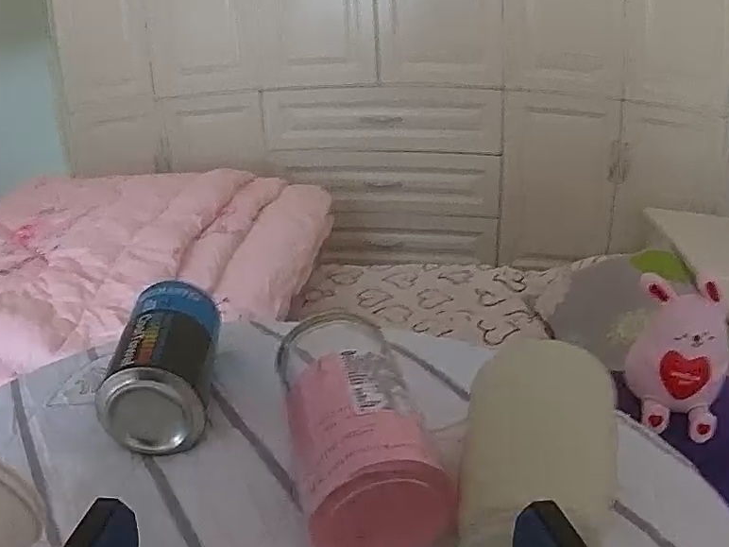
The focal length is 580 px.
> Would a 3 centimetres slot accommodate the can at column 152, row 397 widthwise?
Nope
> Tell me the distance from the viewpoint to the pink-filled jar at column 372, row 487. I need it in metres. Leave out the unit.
0.227
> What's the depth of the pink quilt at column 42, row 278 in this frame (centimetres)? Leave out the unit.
96.0
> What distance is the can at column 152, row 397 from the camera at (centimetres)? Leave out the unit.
30.3
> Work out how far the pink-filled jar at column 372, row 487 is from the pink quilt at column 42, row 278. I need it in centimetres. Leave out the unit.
92.1
